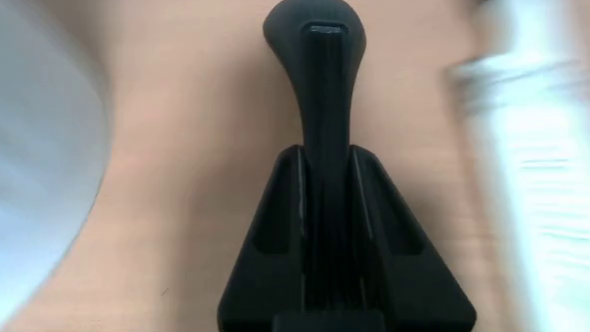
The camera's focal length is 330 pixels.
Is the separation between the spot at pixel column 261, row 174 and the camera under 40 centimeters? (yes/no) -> Yes.
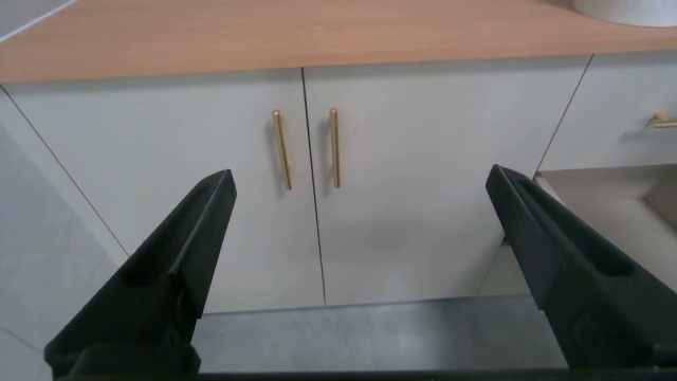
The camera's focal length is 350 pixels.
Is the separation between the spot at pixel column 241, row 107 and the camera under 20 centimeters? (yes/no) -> No.
